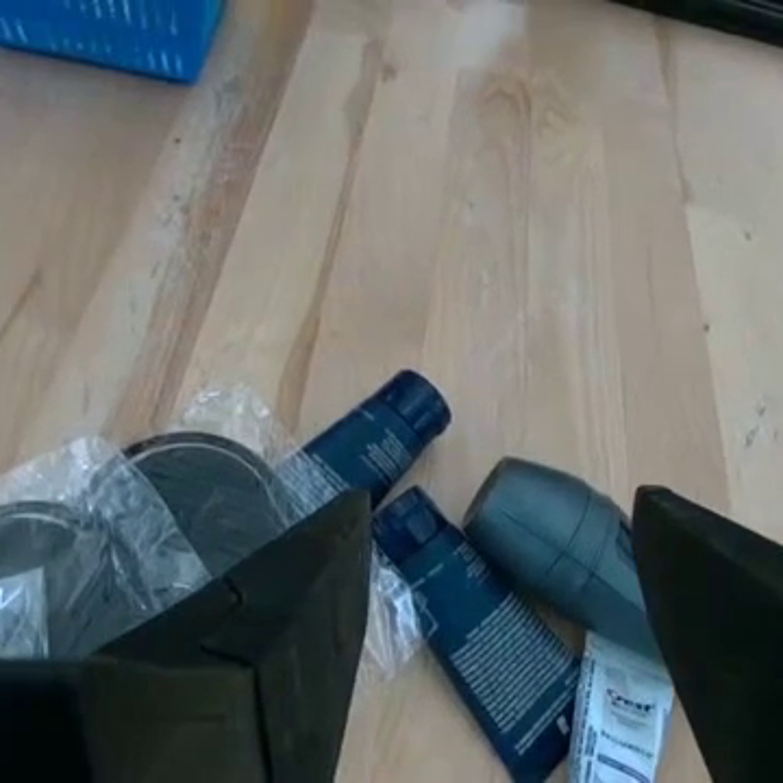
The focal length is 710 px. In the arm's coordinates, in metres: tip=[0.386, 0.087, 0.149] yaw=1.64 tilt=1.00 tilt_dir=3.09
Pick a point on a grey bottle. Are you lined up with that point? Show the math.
Grey bottle: pixel (549, 533)
Going straight down, the gripper lands at: (384, 721)
Error right in the picture ≈ 0.048 m
Error up in the picture ≈ 0.051 m
Picture right, in the arm's axes = (cos(yaw), sin(yaw)) = (cos(1.64), sin(1.64)) = (-0.069, 0.998)
Picture up, in the arm's axes = (-sin(yaw), cos(yaw)) = (-0.998, -0.069)
Move = error right × picture right + error up × picture up = 0.048 × (-0.069, 0.998) + 0.051 × (-0.998, -0.069) = (-0.054, 0.044) m
New position = tip + move = (0.386, 0.087) + (-0.054, 0.044) = (0.332, 0.131) m
Length of the move = √((-0.054)² + 0.044²) = 0.070 m
Lined up (within 0.02 m)? 0.070 ≥ 0.02, so no
